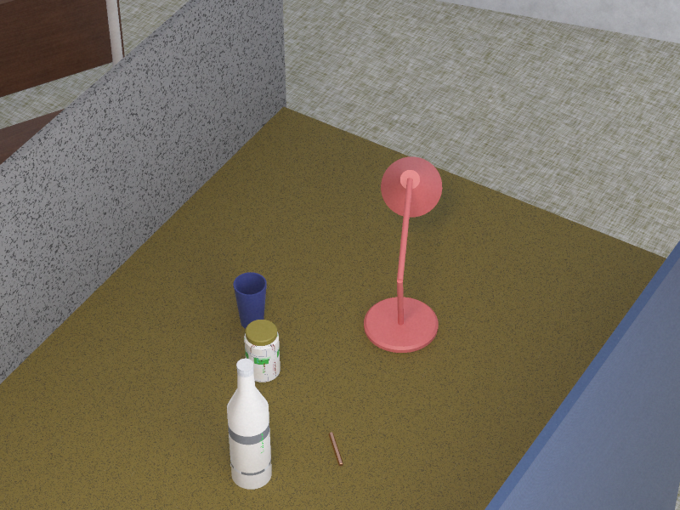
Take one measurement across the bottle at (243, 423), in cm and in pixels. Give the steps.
Real span ~ 7.4 cm
Edge pixels: (228, 425), (268, 422)
Apparent span = sqrt((268 - 228)**2 + (425 - 422)**2) = 40 px
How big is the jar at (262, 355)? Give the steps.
Real span ~ 12.8 cm
Edge pixels: (260, 319), (264, 381)
Apparent span = sqrt((264 - 260)**2 + (381 - 319)**2) = 62 px
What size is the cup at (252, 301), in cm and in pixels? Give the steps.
Real span ~ 9.4 cm
Edge pixels: (248, 273), (256, 319)
Apparent span = sqrt((256 - 248)**2 + (319 - 273)**2) = 47 px
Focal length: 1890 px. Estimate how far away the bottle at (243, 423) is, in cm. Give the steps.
Distance = focal length * real span / apparent span = 1890 * 7.4 / 40 = 349.6 cm
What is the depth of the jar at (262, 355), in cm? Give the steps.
Distance = focal length * real span / apparent span = 1890 * 12.8 / 62 = 390.2 cm
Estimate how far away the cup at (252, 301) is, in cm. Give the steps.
Distance = focal length * real span / apparent span = 1890 * 9.4 / 47 = 378.0 cm
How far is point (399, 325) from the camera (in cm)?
383.5
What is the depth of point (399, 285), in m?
3.686
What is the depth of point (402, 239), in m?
3.732
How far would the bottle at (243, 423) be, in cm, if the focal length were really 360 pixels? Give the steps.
Distance = focal length * real span / apparent span = 360 * 7.4 / 40 = 66.6 cm
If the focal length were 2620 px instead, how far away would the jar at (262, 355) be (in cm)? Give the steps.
Distance = focal length * real span / apparent span = 2620 * 12.8 / 62 = 540.9 cm
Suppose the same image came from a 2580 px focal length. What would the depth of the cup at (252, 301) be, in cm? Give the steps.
Distance = focal length * real span / apparent span = 2580 * 9.4 / 47 = 516.0 cm
